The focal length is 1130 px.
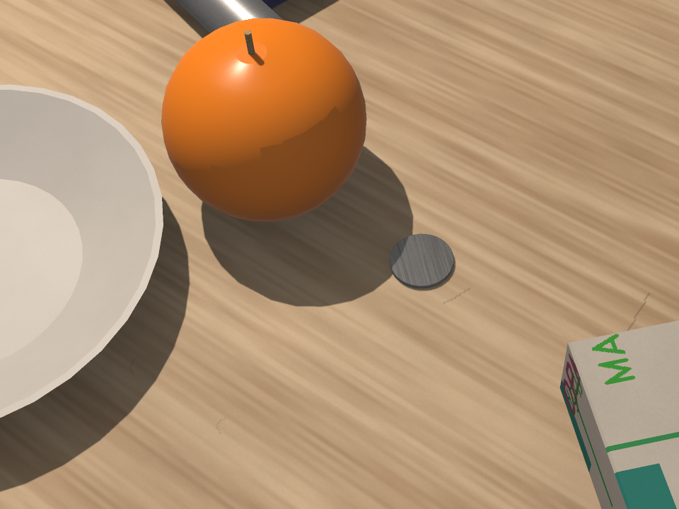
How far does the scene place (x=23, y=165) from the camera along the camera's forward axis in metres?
0.481

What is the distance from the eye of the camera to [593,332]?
1.381 feet

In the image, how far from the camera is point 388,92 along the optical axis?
1.638ft

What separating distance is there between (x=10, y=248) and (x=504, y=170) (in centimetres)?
20.6

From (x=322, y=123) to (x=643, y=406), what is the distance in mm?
151

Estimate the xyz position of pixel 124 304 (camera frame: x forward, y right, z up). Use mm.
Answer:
(418, -80, -18)

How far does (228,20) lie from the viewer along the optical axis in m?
0.500

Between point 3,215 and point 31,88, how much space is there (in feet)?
0.191

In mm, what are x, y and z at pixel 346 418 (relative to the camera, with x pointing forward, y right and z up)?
(408, 3, -60)

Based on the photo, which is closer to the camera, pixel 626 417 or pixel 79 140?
pixel 626 417

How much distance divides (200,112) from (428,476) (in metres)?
0.154

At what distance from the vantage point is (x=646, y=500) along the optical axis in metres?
0.347

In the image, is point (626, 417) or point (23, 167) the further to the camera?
point (23, 167)

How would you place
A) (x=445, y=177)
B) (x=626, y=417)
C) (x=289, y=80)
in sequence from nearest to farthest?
(x=626, y=417)
(x=289, y=80)
(x=445, y=177)

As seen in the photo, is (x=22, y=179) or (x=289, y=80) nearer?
(x=289, y=80)

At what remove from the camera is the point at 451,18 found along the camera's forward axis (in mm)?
523

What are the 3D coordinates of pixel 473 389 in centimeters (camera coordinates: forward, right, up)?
(41.1, 4.9, -4.9)

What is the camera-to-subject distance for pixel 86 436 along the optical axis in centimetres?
41.2

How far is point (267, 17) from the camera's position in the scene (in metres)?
0.495

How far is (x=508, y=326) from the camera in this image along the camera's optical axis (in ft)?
1.396

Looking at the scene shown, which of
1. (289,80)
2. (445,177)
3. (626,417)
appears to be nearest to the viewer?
(626,417)

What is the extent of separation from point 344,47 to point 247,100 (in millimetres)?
123

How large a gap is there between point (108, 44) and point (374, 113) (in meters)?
0.135
